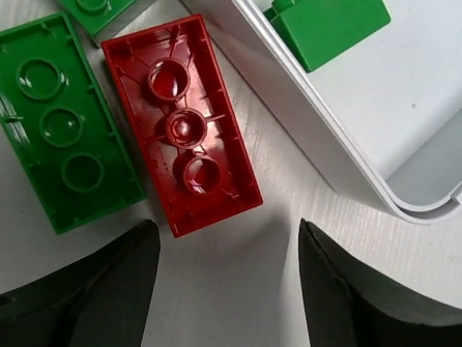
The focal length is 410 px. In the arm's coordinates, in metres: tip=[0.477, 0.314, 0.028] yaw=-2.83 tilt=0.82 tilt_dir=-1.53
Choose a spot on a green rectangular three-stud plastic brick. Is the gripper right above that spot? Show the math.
Green rectangular three-stud plastic brick: at (31, 67)
Where the gripper would land: (222, 226)
Error right in the picture ≈ -0.063 m
Error up in the picture ≈ 0.054 m
Picture right, in the arm's axes = (cos(yaw), sin(yaw)) = (cos(-2.83), sin(-2.83)) = (-0.952, -0.307)
Picture up, in the arm's axes = (-sin(yaw), cos(yaw)) = (0.307, -0.952)
Move = error right · picture right + error up · picture up = -0.063 · (-0.952, -0.307) + 0.054 · (0.307, -0.952) = (0.077, -0.032) m
New position = tip + move = (0.477, 0.314) + (0.077, -0.032) = (0.554, 0.282) m
Length of the move = √(0.077² + (-0.032)²) = 0.083 m
Lined up (within 0.02 m)? 0.083 ≥ 0.02, so no
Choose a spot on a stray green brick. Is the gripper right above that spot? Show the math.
Stray green brick: at (323, 19)
Where the gripper would land: (222, 226)
Error right in the picture ≈ 0.021 m
Error up in the picture ≈ 0.068 m
Picture right, in the arm's axes = (cos(yaw), sin(yaw)) = (cos(-2.83), sin(-2.83)) = (-0.952, -0.307)
Picture up, in the arm's axes = (-sin(yaw), cos(yaw)) = (0.307, -0.952)
Move = error right · picture right + error up · picture up = 0.021 · (-0.952, -0.307) + 0.068 · (0.307, -0.952) = (0.001, -0.071) m
New position = tip + move = (0.477, 0.314) + (0.001, -0.071) = (0.478, 0.243) m
Length of the move = √(0.001² + (-0.071)²) = 0.071 m
Lined up (within 0.02 m)? 0.071 ≥ 0.02, so no
